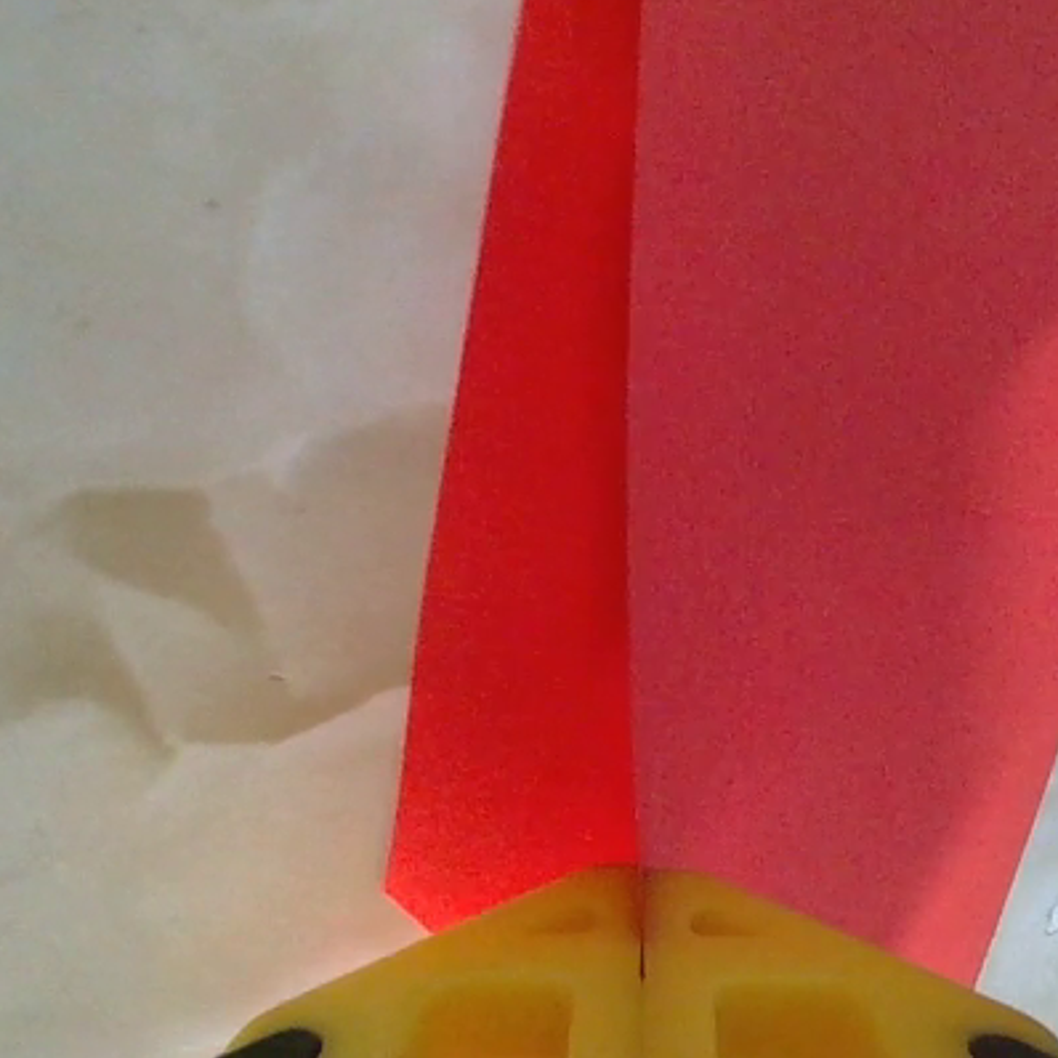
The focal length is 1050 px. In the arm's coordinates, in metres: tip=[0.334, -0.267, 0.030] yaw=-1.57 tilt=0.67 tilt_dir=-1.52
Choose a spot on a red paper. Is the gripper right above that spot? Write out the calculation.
Red paper: at (950, 131)
Where the gripper would land: (586, 868)
Gap right in the image ~ 0.041 m
Gap up in the image ~ 0.065 m
Image right, in the arm's axes = (cos(yaw), sin(yaw)) = (cos(-1.57), sin(-1.57)) = (0.001, -1.000)
Image up, in the arm's axes = (-sin(yaw), cos(yaw)) = (1.000, 0.001)
Move = gap right * image right + gap up * image up = 0.041 * (0.001, -1.000) + 0.065 * (1.000, 0.001) = (0.065, -0.041) m
Target = tip + move = (0.334, -0.267) + (0.065, -0.041) = (0.399, -0.308) m
Length of the move = sqrt(0.065**2 + (-0.041)**2) = 0.077 m
Lined up (within 0.02 m)? 0.077 >= 0.02, so no
